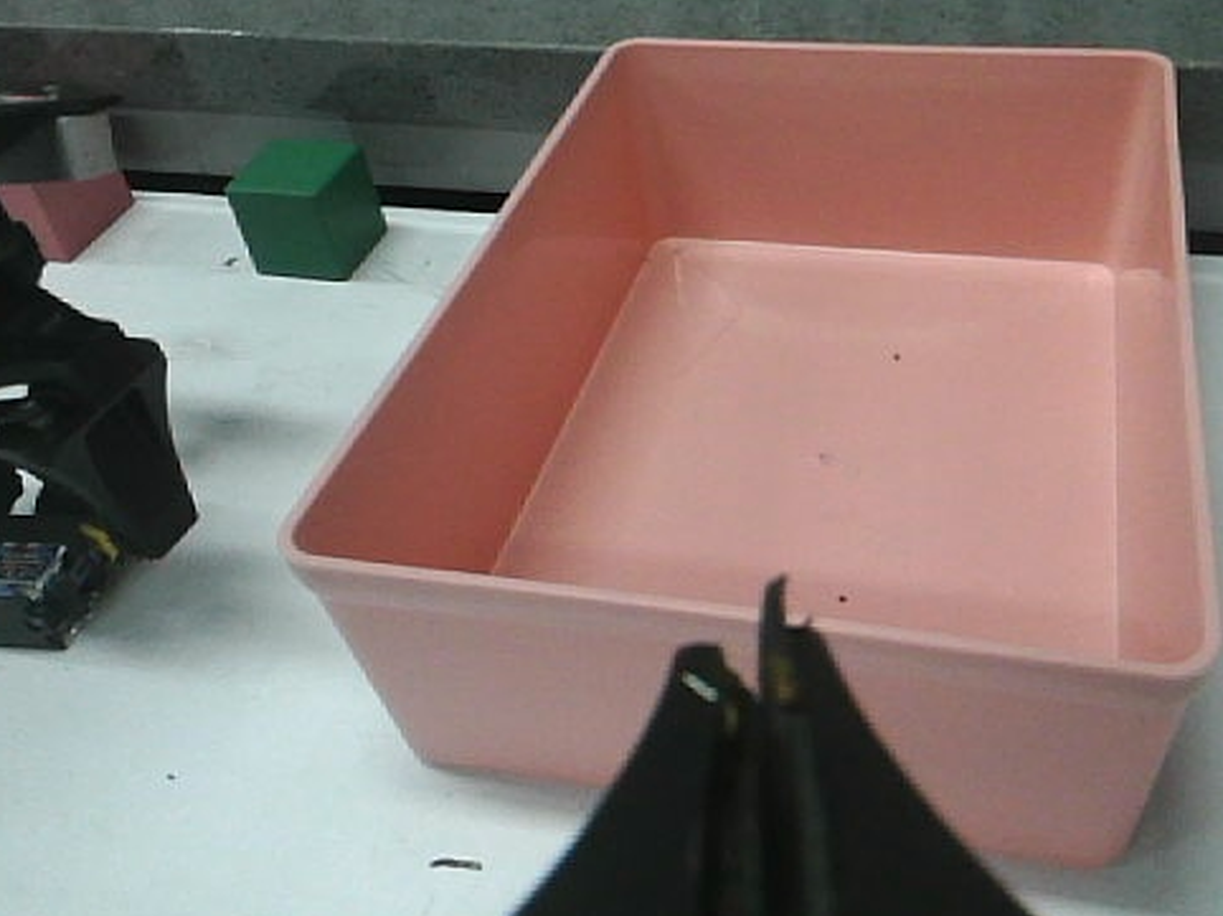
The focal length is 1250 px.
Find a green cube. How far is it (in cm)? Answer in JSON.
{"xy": [308, 209], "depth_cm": 58.7}
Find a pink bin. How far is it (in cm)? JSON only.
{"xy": [825, 315], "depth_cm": 55.8}
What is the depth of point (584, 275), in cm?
52.5
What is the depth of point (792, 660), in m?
0.107
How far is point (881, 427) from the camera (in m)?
0.499
